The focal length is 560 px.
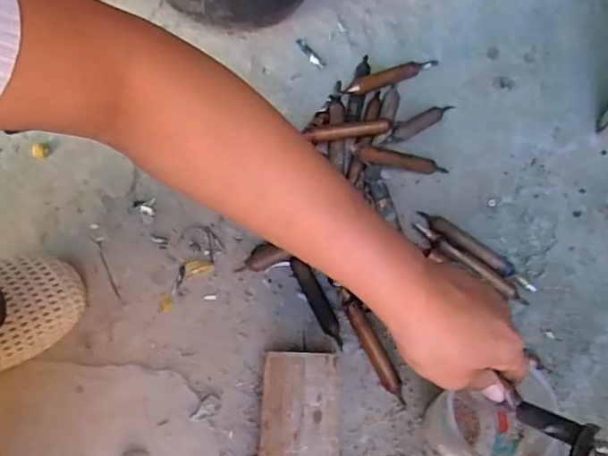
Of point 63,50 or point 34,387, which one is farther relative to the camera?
point 34,387

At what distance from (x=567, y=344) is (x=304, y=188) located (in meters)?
0.423

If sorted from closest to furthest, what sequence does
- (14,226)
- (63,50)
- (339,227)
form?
(63,50)
(339,227)
(14,226)

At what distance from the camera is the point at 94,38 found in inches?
10.09

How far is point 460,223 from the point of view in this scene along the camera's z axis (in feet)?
2.109

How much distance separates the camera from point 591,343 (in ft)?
1.934

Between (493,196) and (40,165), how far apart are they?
51.5 cm

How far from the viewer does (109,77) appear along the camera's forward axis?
0.261 m

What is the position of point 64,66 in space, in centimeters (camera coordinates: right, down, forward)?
(-10.6, -7.2, 24.8)

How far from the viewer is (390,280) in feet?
1.078

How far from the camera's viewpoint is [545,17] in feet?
2.341

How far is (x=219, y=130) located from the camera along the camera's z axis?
28.9 cm

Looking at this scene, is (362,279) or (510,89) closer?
(362,279)

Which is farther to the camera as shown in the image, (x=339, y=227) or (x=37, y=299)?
(x=37, y=299)

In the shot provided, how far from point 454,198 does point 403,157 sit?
7.8cm

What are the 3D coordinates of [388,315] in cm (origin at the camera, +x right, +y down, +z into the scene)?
(5.1, 5.3, 33.9)

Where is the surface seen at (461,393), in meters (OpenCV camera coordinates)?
(0.157, 0.165, 0.556)

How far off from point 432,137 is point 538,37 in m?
0.201

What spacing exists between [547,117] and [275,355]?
430mm

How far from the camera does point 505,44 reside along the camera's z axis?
0.696 m

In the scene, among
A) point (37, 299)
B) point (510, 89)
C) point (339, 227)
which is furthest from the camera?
point (510, 89)

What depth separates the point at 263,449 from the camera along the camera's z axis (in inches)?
19.68

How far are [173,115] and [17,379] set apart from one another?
0.403 meters
